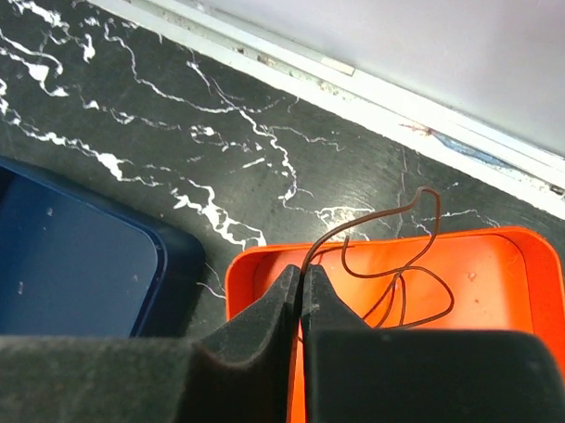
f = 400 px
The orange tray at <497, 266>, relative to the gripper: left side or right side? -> right
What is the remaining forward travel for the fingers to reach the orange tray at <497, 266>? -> 65 mm
